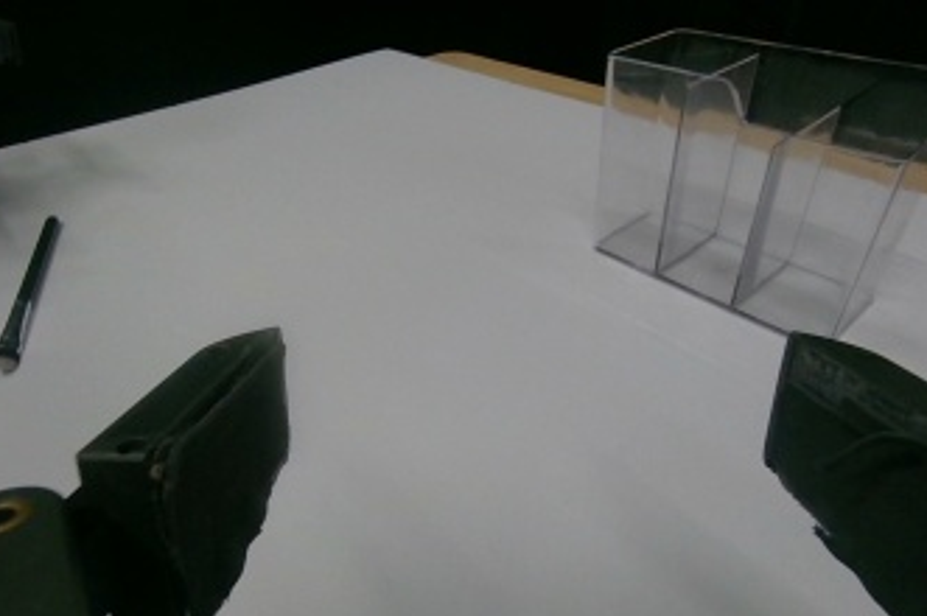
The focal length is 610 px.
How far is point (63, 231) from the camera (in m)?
0.38
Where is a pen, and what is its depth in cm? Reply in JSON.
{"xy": [7, 351], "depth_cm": 28.0}
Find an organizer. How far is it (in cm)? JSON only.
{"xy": [774, 141], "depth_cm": 23.7}
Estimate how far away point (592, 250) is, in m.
0.33
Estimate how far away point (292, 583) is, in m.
0.19
